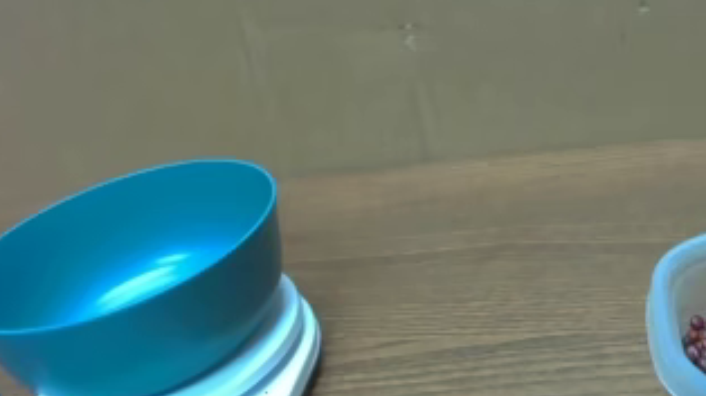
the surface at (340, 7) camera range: 61 centimetres.
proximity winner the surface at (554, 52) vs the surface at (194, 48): The surface at (554, 52).
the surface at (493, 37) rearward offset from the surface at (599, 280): 16 centimetres.
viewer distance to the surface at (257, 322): 39 centimetres.
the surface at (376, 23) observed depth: 61 centimetres.
